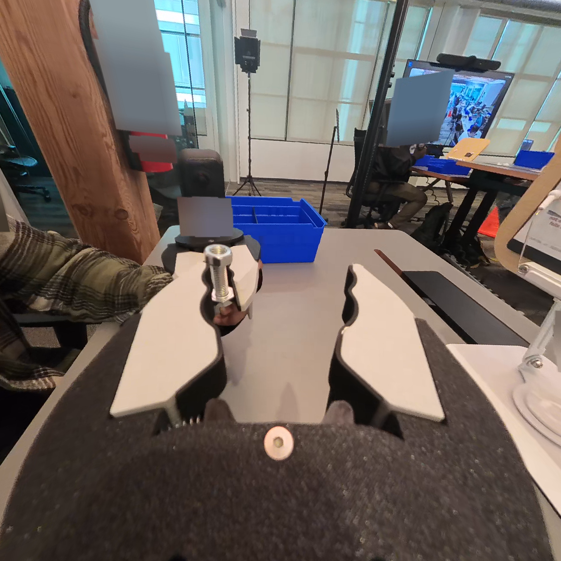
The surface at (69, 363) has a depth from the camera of 1.4 ft.
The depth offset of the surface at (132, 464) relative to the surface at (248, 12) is -11.5 ft.
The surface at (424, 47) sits 13.1 ft from the camera.
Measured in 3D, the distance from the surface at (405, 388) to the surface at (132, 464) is 0.2 ft.
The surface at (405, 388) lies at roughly 0.2 ft from the camera.
